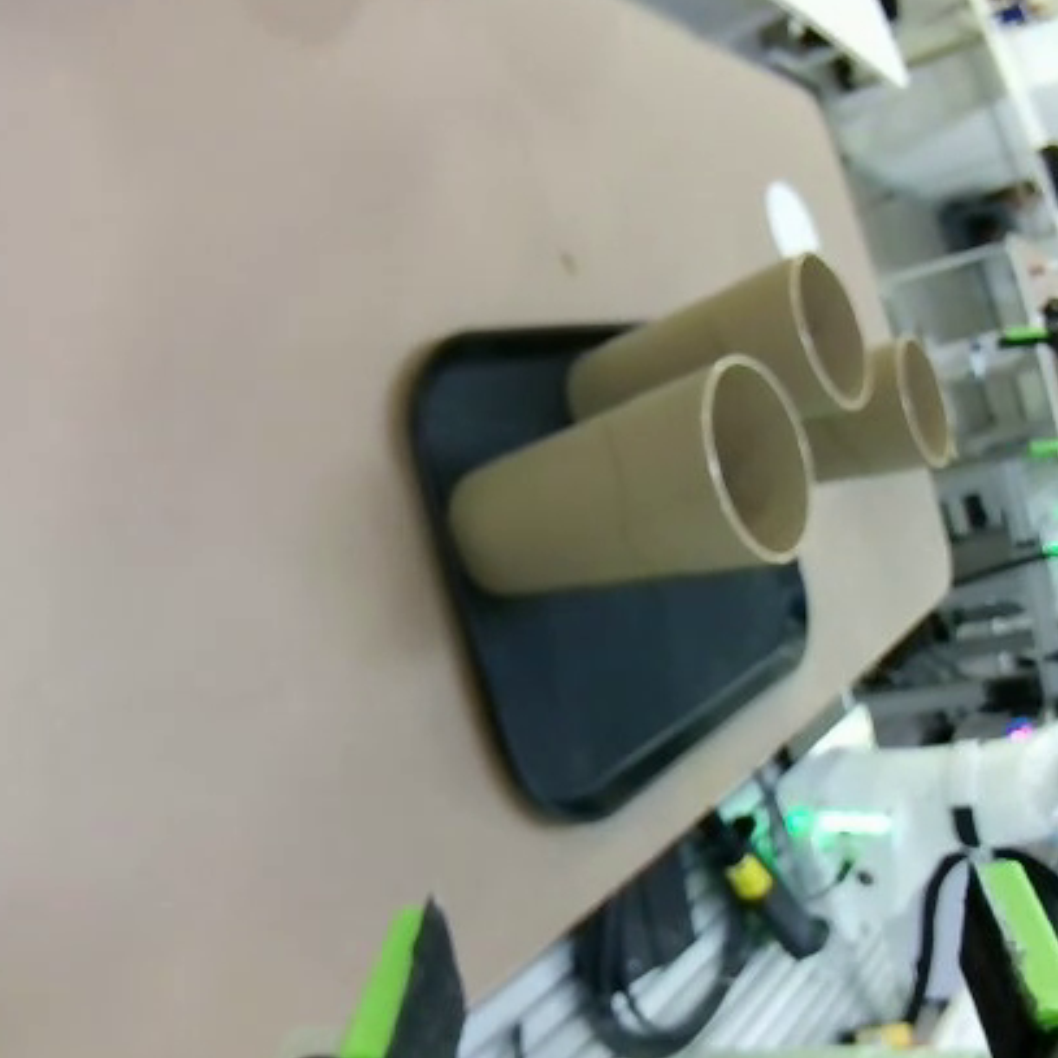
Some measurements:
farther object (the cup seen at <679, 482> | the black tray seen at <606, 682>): black tray
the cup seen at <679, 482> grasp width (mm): 72
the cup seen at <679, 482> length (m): 0.17
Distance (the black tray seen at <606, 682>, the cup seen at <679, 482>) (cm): 19
